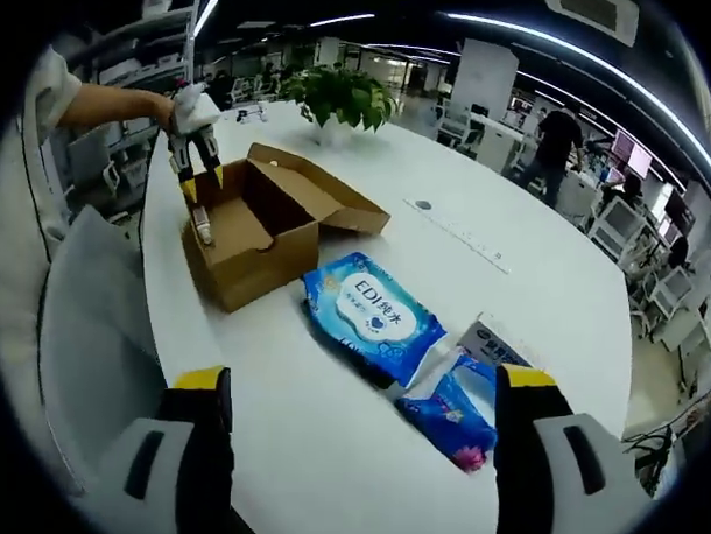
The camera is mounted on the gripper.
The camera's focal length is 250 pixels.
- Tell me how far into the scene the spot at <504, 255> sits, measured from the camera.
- 46.1 cm.
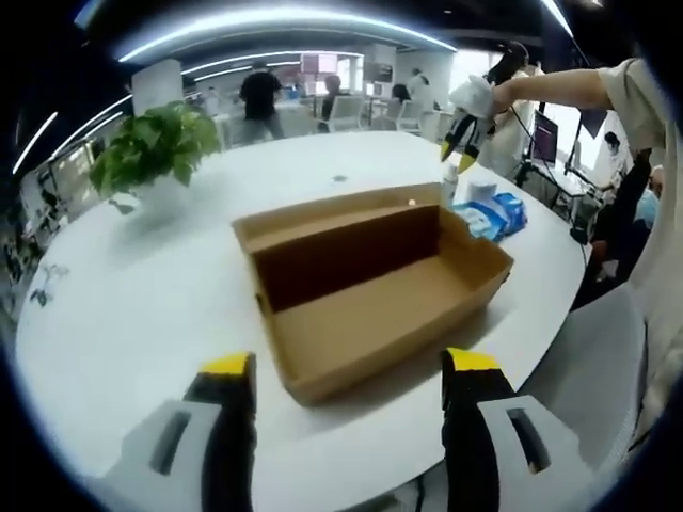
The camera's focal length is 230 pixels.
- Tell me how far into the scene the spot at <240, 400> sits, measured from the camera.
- 6.6 cm.
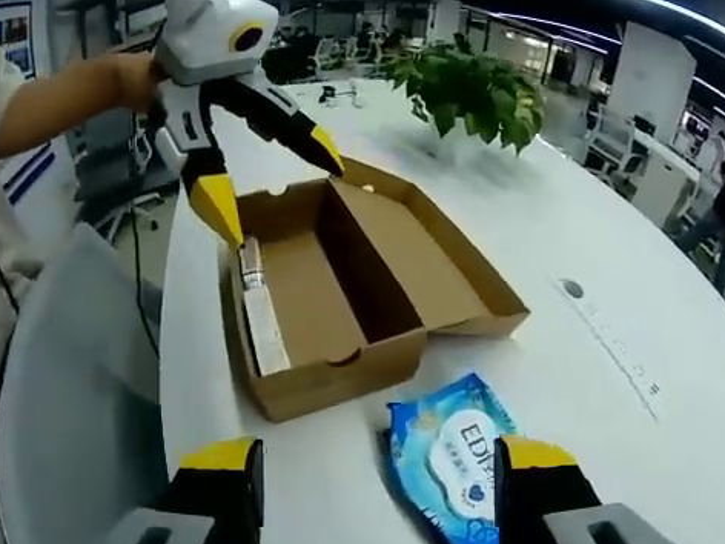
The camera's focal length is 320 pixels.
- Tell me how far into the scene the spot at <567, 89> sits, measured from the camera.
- 424.3 cm.
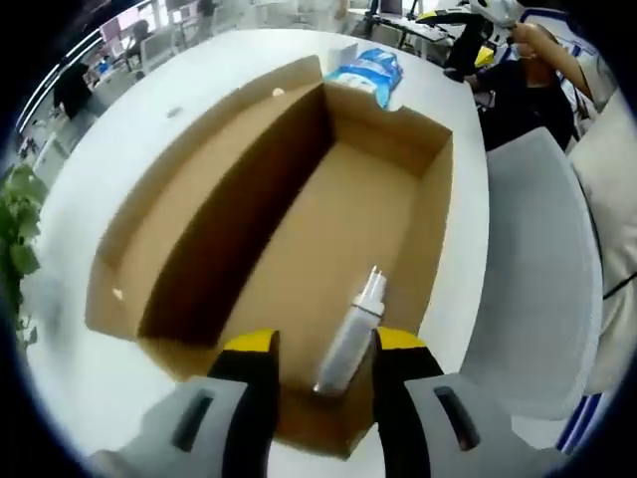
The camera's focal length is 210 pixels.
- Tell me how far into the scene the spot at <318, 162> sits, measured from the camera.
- 24.6 cm.
